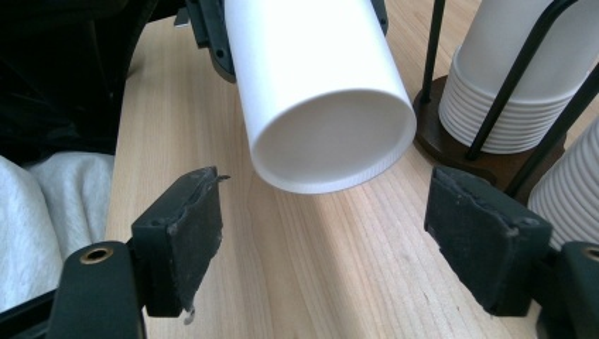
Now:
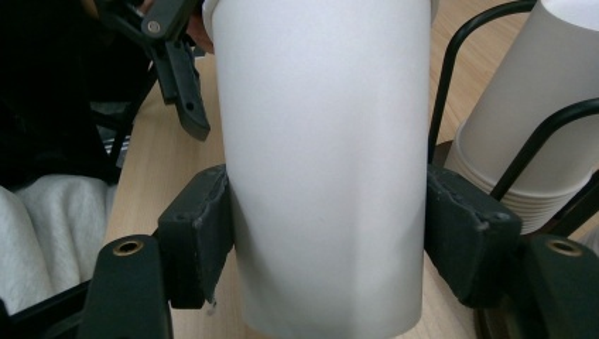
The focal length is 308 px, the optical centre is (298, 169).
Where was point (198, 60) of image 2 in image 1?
[184, 30]
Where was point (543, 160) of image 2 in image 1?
[540, 62]
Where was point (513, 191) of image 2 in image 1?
[513, 101]
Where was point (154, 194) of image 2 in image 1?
[159, 158]
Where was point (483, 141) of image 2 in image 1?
[481, 57]
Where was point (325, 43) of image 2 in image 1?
out of view
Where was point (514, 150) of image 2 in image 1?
[512, 57]
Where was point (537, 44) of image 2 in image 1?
out of view
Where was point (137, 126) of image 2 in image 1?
[132, 98]
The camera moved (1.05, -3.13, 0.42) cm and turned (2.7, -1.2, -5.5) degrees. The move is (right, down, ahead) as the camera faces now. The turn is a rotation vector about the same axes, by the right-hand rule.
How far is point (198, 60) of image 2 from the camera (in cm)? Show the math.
Match in image 1: (184, 30)
Lens distortion: small
Without the rotation = (184, 30) rotated by (-2.7, 1.2, 5.5) degrees = (206, 38)
Parallax in y = 38 - 60 = -22 px
Pixels from centre = 38 - 169 = -131 px
Depth = (focal length * move down - pixels from centre * move ahead) / parallax = (308 * (-3.13) - (-131) * 0.42) / (-22) = (-964.04 - (-55.02)) / (-22) = -909.02 / (-22) = 41.3 cm
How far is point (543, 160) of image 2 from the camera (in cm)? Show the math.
Match in image 1: (540, 62)
Lens distortion: small
Without the rotation = (540, 62) rotated by (-2.7, 1.2, 5.5) degrees = (556, 100)
Parallax in y = 100 - 160 = -60 px
Pixels from centre = 100 - 169 = -69 px
Depth = (focal length * move down - pixels from centre * move ahead) / parallax = (308 * (-3.13) - (-69) * 0.42) / (-60) = (-964.04 - (-28.98)) / (-60) = -935.06 / (-60) = 15.6 cm
